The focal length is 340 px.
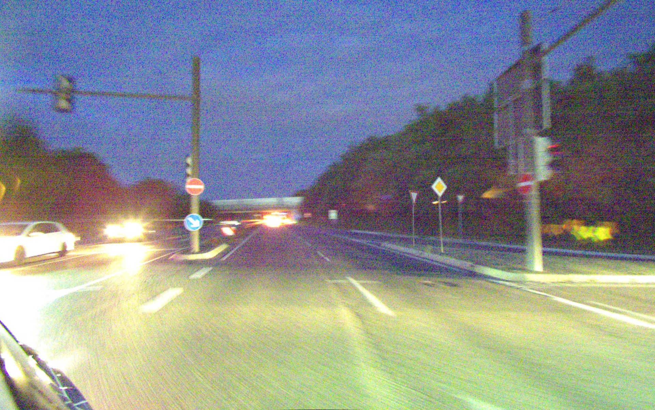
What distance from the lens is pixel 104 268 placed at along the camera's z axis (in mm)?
10343

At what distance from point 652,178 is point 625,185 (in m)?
1.26

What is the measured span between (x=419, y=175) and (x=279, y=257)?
26452 mm

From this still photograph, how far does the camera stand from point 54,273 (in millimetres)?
9660

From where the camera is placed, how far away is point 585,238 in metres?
21.1

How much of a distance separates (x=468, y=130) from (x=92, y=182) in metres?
47.7

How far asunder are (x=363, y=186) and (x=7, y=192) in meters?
37.4

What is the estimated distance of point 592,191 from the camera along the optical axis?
20.9 m

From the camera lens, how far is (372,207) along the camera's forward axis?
45.9 m

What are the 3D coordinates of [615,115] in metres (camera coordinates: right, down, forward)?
(27.18, -7.96, 31.53)

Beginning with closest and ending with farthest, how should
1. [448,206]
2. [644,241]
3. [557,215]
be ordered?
[644,241] → [557,215] → [448,206]

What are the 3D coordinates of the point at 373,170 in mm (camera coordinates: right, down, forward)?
(6474, -4110, 43400)

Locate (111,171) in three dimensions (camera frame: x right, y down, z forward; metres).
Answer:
(-29.15, -4.40, 47.00)

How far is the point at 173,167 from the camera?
478 inches

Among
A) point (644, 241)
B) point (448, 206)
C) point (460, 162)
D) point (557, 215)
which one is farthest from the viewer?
point (460, 162)

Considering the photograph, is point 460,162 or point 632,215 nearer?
point 632,215

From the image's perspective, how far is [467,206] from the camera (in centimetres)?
2917

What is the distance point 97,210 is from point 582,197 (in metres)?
53.7

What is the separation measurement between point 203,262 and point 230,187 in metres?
2.90

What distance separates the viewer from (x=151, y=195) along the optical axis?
7217 centimetres

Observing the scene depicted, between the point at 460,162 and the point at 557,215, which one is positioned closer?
the point at 557,215

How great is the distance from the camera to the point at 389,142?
216ft

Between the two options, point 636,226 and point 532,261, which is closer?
point 532,261
